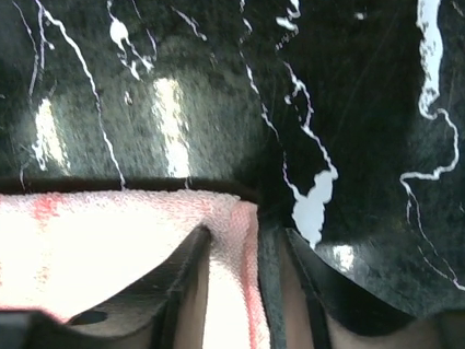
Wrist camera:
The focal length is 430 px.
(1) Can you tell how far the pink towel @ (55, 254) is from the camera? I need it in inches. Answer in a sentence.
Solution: I'd estimate 6.2 in.
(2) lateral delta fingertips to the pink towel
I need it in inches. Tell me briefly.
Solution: Roughly 2.7 in to the left.
